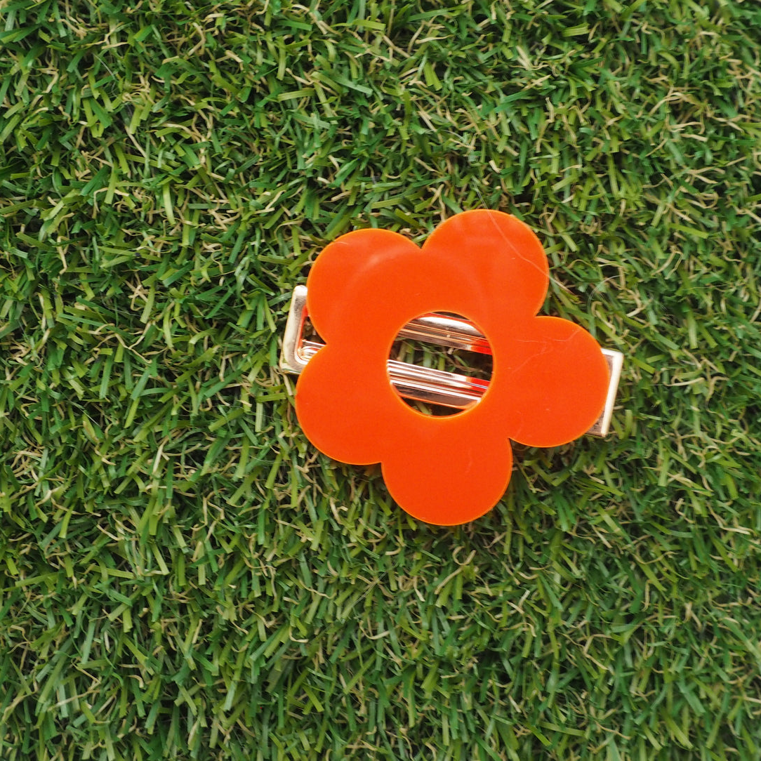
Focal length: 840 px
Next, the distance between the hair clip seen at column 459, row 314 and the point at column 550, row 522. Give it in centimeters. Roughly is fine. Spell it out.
four centimetres
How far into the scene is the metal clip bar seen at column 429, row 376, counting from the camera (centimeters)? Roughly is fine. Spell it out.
fifteen centimetres
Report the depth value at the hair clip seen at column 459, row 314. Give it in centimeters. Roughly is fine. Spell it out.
fifteen centimetres
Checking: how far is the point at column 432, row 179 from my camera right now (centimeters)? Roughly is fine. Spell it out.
sixteen centimetres
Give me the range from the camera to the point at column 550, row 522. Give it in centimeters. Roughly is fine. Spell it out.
sixteen centimetres
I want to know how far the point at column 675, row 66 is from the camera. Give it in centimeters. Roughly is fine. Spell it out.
sixteen centimetres
